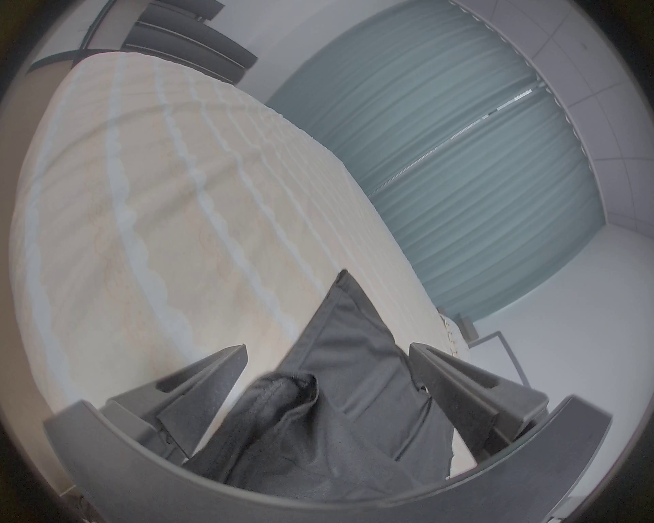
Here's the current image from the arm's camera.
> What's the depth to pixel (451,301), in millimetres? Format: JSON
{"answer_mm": 1621}
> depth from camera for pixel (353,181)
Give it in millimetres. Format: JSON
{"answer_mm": 1060}
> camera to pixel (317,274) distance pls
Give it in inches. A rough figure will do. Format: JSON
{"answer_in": 9}
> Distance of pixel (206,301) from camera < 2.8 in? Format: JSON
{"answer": false}
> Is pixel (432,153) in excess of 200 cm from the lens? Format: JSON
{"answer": false}
